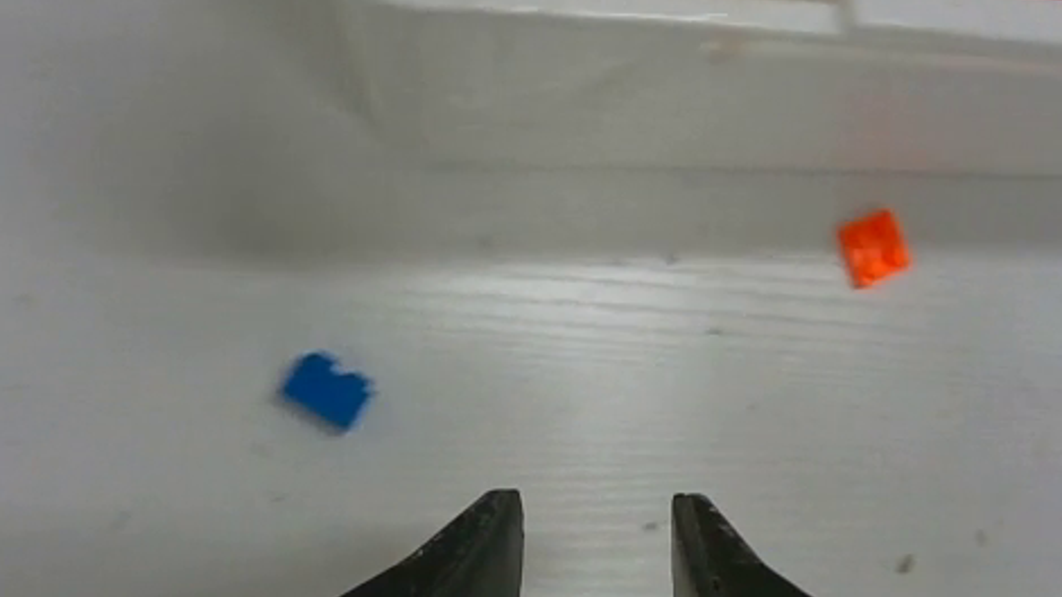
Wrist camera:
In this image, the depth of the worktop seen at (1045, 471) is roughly 9.5 in.
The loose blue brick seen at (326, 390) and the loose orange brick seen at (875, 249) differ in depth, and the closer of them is the loose blue brick.
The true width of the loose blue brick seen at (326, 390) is 0.6 in.
